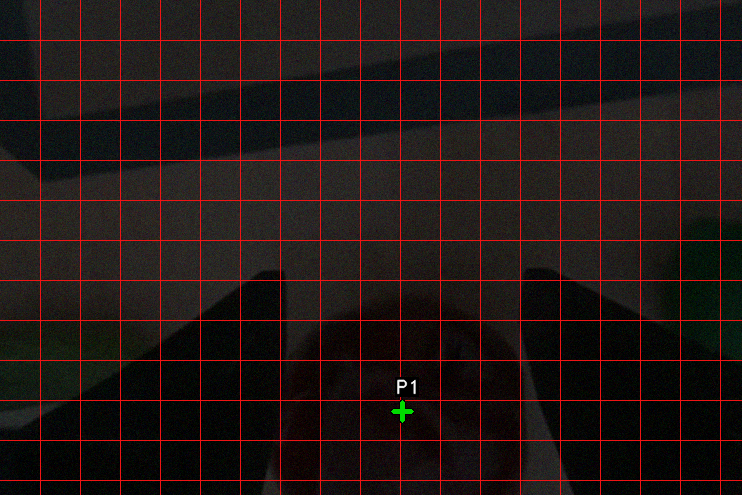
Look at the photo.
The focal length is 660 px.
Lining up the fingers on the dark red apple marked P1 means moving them 0.6 centimeters right and 6.1 centimeters down.
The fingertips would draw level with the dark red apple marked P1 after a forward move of 4.5 centimeters.
